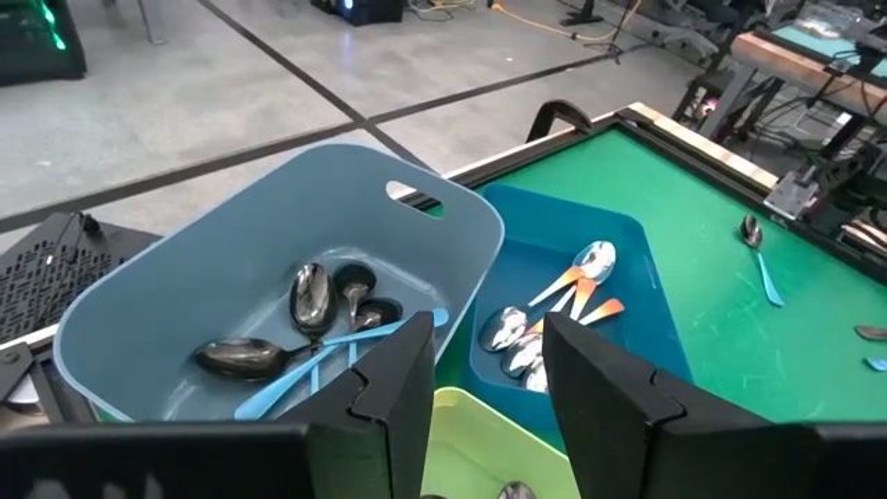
Input: When adding a border on one side to centre the light blue bin at <198, 291>, which side is left without a border, right or left?
Output: right
Input: If the arm is centered on the silver spoon at <503, 330> and needs to be centered on the shiny spoon at <312, 293>, does it move right or left in the camera view?
Output: left
Input: To turn away from the light blue bin at <198, 291>, should the wrist camera pan right or left?
Output: right
Input: A pointer held at the shiny spoon at <312, 293> should indicate the silver spoon at <503, 330>. Which way in the image does it aim horizontally, right or left?
Output: right
